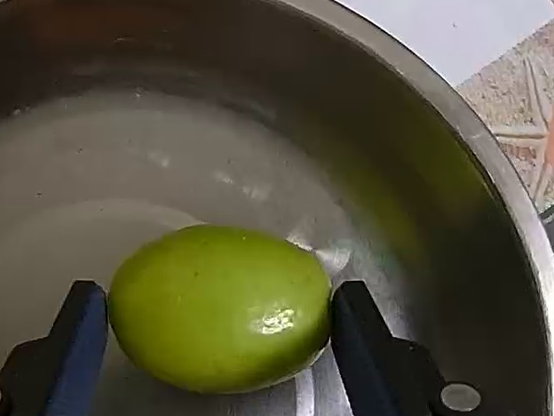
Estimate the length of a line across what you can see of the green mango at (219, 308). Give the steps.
Physical size ≈ 3.7 cm
Edges: (213, 394), (226, 226)
Size in pixels = √((226 − 213)² + (394 − 226)²) = 169 px
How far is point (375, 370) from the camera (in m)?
0.083
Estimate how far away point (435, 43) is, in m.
0.152
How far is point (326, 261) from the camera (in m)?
0.141
